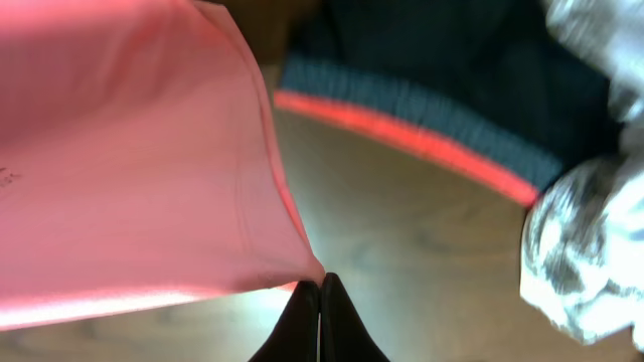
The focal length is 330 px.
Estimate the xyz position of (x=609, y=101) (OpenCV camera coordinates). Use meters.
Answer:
(0.267, -0.072, 0.298)

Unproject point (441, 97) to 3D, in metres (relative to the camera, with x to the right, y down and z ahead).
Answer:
(0.115, -0.078, 0.308)

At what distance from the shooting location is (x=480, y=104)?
30.8 centimetres

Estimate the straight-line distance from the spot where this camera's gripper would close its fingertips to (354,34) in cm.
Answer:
24.4

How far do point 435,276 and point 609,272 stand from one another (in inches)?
6.03

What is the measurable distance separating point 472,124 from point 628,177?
0.124 meters

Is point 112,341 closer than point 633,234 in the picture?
No

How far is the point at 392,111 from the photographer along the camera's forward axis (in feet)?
1.021

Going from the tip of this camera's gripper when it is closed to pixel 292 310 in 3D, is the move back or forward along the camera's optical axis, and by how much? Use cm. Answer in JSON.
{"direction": "back", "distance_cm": 2.4}

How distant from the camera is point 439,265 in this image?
1.200 feet

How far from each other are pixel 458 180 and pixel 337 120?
141 millimetres

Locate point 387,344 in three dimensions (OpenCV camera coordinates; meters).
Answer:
(0.084, 0.200, 0.394)

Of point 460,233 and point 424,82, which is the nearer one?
point 424,82

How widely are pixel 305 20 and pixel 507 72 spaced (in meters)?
0.191

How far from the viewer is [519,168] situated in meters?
0.327

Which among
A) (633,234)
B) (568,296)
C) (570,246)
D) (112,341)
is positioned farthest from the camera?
(112,341)

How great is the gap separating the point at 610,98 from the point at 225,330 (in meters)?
0.463

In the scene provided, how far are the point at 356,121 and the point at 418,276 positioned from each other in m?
0.190

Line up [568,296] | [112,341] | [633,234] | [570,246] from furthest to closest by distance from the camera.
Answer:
1. [112,341]
2. [568,296]
3. [570,246]
4. [633,234]

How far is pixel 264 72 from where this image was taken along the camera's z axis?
311 mm

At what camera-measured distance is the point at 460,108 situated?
0.310 meters

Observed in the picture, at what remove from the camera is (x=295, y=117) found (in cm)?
32.2

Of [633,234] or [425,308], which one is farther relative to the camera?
[425,308]

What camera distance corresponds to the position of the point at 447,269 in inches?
14.47

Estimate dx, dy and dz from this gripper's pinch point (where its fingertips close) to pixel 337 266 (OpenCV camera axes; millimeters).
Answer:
(21, 63, 271)

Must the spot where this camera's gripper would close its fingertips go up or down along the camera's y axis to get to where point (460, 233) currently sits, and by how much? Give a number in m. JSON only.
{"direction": "down", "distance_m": 0.025}

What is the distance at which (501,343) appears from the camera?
394mm
